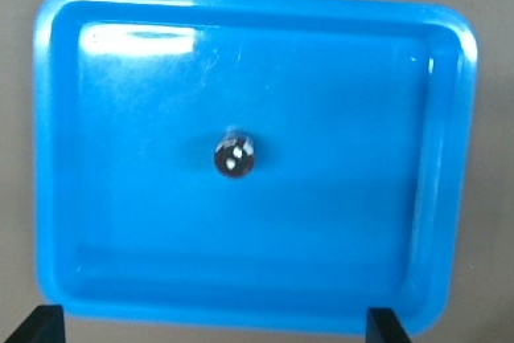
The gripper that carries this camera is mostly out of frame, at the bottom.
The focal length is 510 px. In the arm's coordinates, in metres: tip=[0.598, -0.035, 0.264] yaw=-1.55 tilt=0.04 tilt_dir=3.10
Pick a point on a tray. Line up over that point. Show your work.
Tray: pixel (60, 216)
Where the gripper would land: (235, 177)
Gap right in the image ≈ -0.144 m
Gap up in the image ≈ -0.026 m
Image right, in the arm's axes = (cos(yaw), sin(yaw)) = (cos(-1.55), sin(-1.55)) = (0.021, -1.000)
Image up, in the arm's axes = (-sin(yaw), cos(yaw)) = (1.000, 0.021)
Move = gap right × image right + gap up × image up = -0.144 × (0.021, -1.000) + (-0.026) × (1.000, 0.021) = (-0.029, 0.143) m
New position = tip + move = (0.598, -0.035) + (-0.029, 0.143) = (0.569, 0.108) m
Distance to move = √((-0.029)² + 0.143²) = 0.146 m
Lined up already (within 0.02 m)? 0.146 ≥ 0.02, so no
